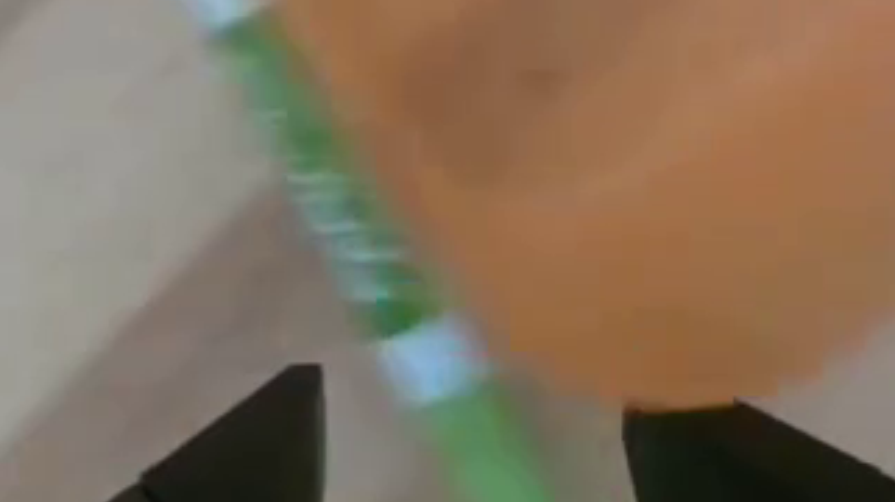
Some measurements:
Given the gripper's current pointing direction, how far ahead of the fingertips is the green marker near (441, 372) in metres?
0.023 m
